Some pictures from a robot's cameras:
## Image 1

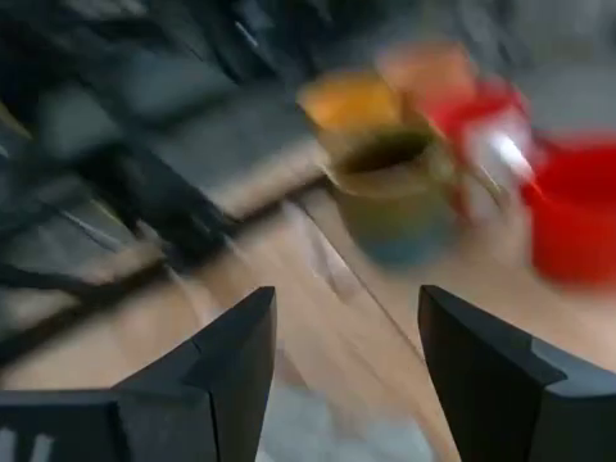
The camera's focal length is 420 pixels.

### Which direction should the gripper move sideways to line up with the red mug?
right

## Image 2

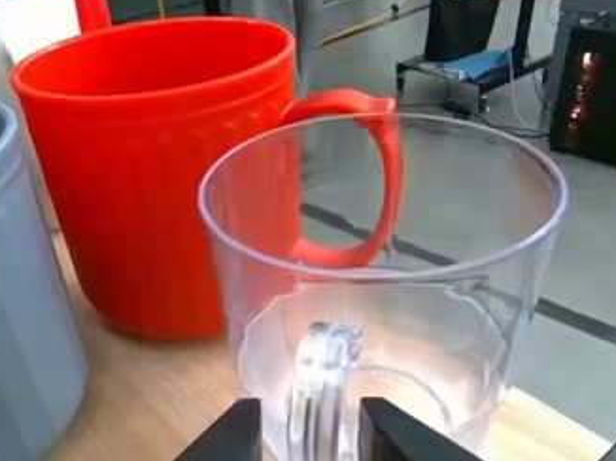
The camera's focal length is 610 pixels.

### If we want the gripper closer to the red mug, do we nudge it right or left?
left

